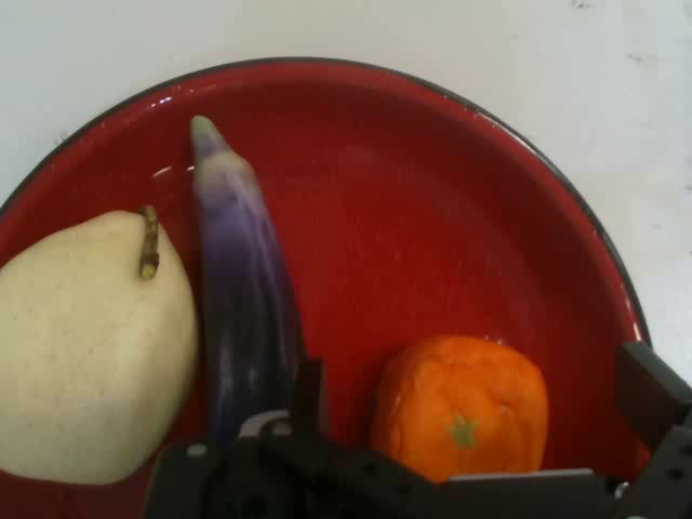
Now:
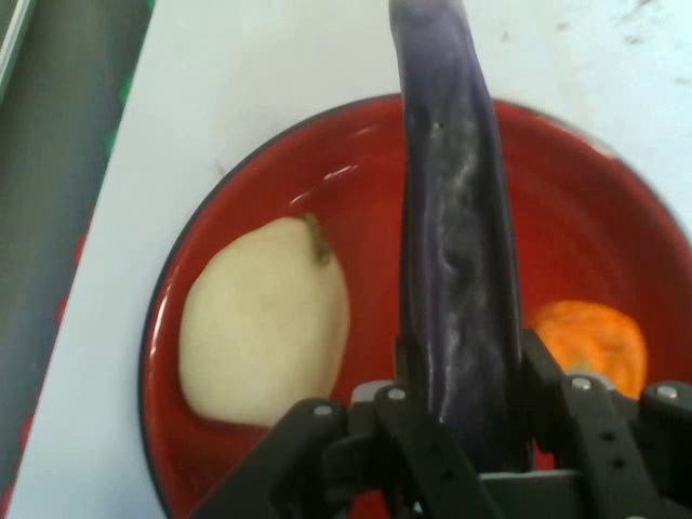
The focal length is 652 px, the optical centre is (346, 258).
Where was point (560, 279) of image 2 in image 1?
[469, 299]
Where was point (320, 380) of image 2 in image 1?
[134, 427]
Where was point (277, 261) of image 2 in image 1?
[85, 271]
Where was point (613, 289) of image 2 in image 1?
[531, 314]
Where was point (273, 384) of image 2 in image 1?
[63, 434]
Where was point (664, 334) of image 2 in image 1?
[585, 377]
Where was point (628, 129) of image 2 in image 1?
[568, 115]
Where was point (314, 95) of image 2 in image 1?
[189, 54]
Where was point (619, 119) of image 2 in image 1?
[557, 103]
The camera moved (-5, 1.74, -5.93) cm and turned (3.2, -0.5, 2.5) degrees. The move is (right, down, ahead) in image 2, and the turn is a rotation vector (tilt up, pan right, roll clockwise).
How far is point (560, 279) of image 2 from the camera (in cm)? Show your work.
Match in image 1: (469, 299)
Lens distortion: small
Without the rotation = (469, 299) rotated by (-3.2, 0.5, -2.5) degrees = (478, 330)
Disparity in x = 478 − 560 = -82 px
Pixels from centre = 478 − 346 = 132 px
Depth = (focal length × move right − pixels from centre × move ahead) / disparity = (652 × (-5) − 132 × (-5.93)) / (-82) = (-3260 − (-782.76)) / (-82) = -2477.24 / (-82) = 30.2 cm
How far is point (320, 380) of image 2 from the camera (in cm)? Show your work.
Match in image 1: (134, 427)
Lens distortion: small
Without the rotation = (134, 427) rotated by (-3.2, 0.5, -2.5) degrees = (145, 475)
Disparity in x = 145 − 320 = -175 px
Pixels from centre = 145 − 346 = -201 px
Depth = (focal length × move right − pixels from centre × move ahead) / disparity = (652 × (-5) − (-201) × (-5.93)) / (-175) = (-3260 − 1191.93) / (-175) = -4451.93 / (-175) = 25.4 cm
